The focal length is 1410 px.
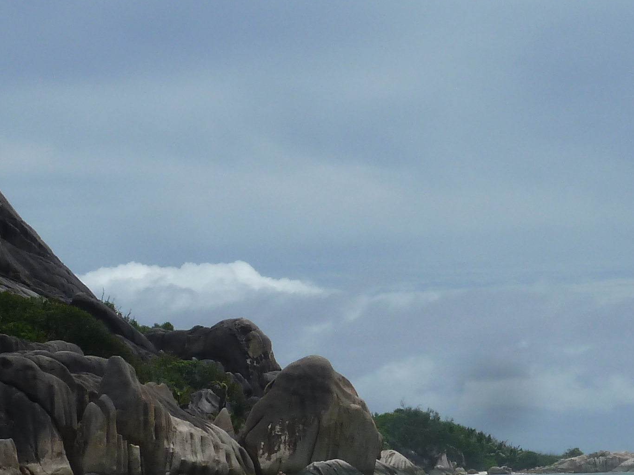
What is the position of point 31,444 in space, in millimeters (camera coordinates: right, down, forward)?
(-13952, 10152, 69202)

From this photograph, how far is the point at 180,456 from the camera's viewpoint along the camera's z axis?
7906cm

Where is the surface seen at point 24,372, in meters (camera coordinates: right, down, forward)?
(-14.53, 6.73, 70.45)

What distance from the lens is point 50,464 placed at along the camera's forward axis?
7000 centimetres

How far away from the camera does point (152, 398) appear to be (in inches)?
3062

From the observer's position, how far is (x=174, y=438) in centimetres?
7862

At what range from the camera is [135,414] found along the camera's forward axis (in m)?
75.1

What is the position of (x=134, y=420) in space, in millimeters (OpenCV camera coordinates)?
(-9693, 9768, 75064)

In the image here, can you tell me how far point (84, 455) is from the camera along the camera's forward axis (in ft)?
238

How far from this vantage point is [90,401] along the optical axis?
73446 mm

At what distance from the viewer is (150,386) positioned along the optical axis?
79.8 metres

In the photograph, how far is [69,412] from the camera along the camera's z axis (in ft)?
237
